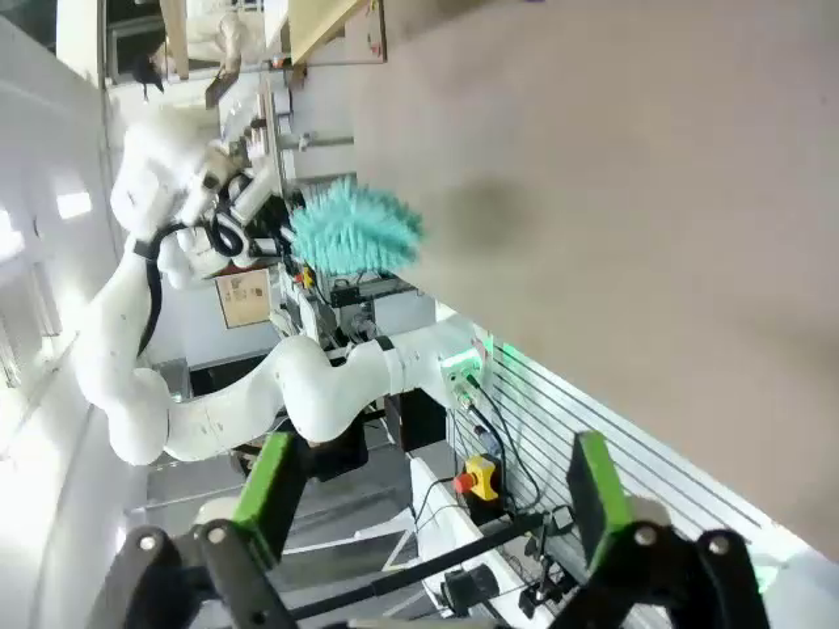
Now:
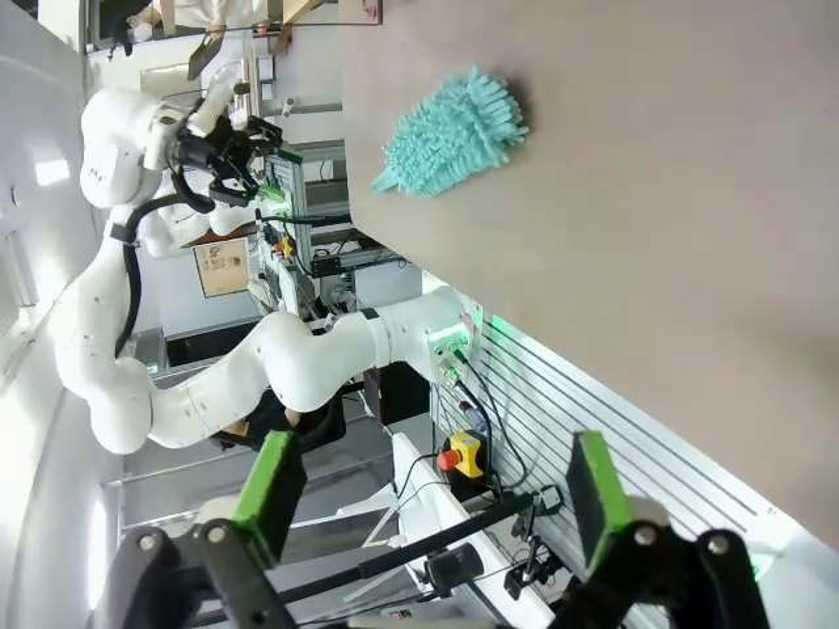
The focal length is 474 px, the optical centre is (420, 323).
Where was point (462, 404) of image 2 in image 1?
[476, 428]
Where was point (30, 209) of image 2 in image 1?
[53, 240]
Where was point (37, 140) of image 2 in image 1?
[59, 173]
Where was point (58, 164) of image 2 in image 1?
[80, 197]
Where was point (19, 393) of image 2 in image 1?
[43, 421]
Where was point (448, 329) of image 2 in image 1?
[461, 355]
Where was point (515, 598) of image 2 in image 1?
[530, 616]
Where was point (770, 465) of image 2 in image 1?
[760, 475]
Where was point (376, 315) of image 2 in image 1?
[390, 342]
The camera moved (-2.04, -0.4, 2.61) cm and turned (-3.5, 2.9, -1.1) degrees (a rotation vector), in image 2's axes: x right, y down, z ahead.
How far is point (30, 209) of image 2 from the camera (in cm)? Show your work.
Match in image 1: (53, 240)
Lens distortion: too large to triangulate
Estimated depth ≈ 264.8 cm
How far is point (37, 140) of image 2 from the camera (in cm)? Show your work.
Match in image 1: (59, 173)
Lens distortion: too large to triangulate
Estimated depth ≈ 269.2 cm
